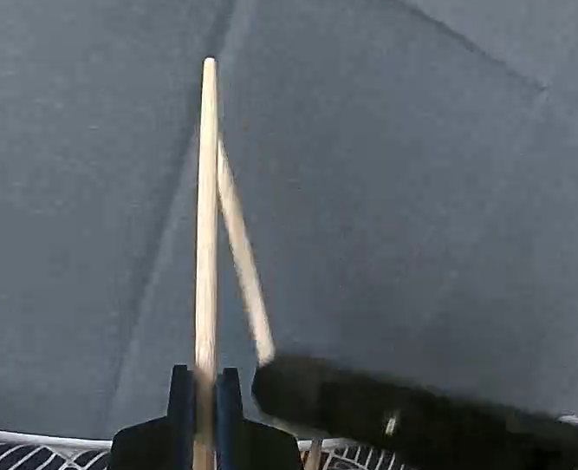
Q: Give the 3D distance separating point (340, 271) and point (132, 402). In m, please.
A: 0.151 metres
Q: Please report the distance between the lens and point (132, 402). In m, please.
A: 0.309 metres
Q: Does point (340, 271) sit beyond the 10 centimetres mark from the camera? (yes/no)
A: yes
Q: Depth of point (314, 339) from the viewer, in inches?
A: 13.1 inches
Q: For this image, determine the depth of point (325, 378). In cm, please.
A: 13.4 centimetres
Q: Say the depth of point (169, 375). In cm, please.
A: 30.6 centimetres
